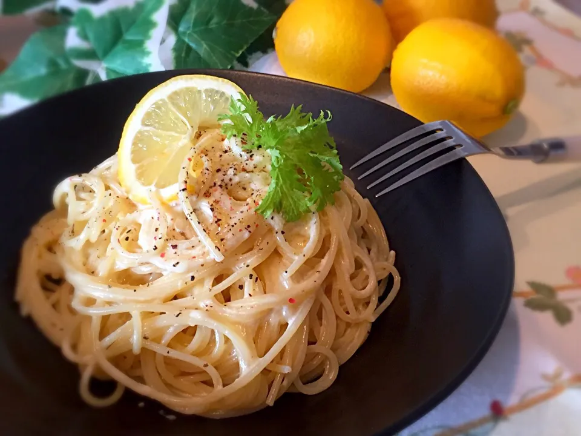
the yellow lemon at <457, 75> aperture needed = 64 millimetres
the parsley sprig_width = 46 millimetres
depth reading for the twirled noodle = 279 millimetres
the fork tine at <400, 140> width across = 3 millimetres
